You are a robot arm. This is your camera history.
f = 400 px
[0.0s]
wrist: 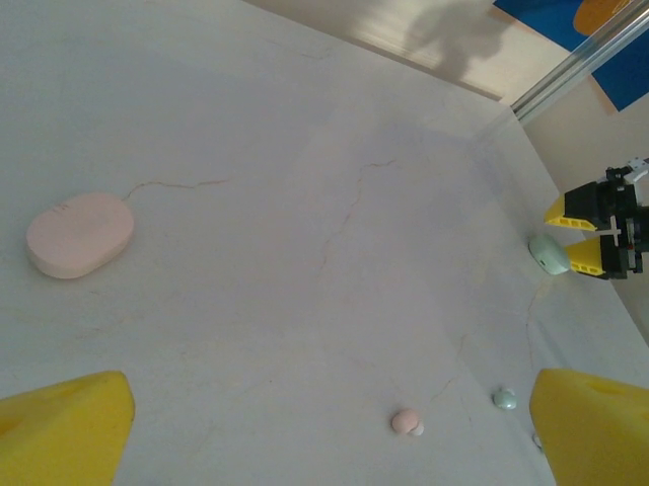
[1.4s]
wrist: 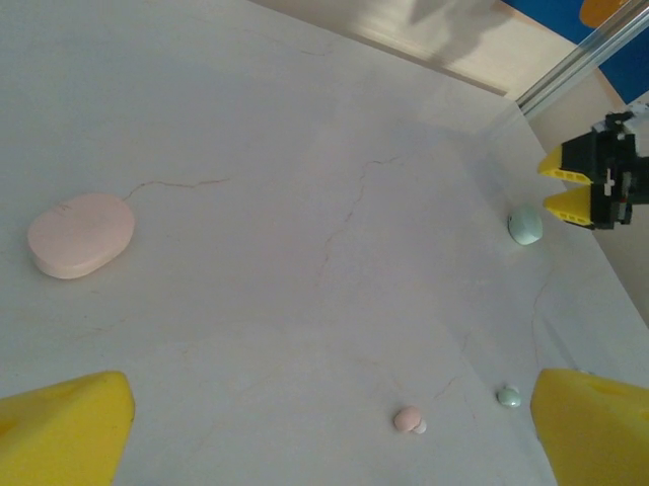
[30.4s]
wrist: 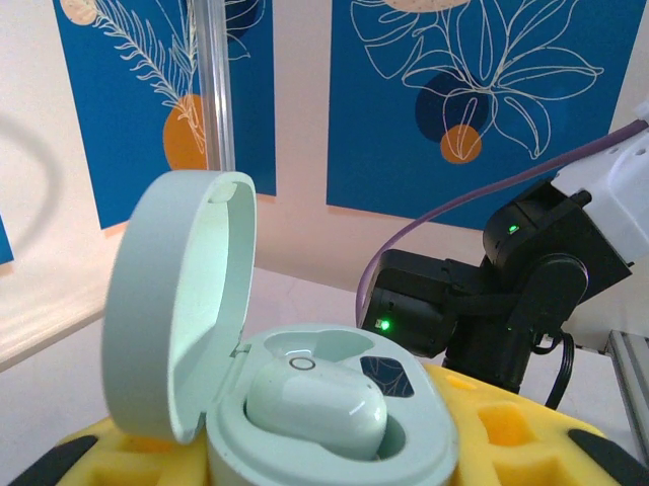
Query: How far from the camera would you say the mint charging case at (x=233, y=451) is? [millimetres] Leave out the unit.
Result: 56
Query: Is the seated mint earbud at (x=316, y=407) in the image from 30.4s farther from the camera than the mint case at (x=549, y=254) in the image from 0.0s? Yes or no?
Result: No.
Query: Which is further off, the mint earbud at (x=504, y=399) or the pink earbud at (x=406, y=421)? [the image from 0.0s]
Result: mint earbud
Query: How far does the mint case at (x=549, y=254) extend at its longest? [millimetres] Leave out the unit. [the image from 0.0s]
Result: 63
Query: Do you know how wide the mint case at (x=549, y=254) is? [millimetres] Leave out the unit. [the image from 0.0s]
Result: 39
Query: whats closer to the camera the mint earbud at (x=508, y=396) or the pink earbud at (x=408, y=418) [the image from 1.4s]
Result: pink earbud
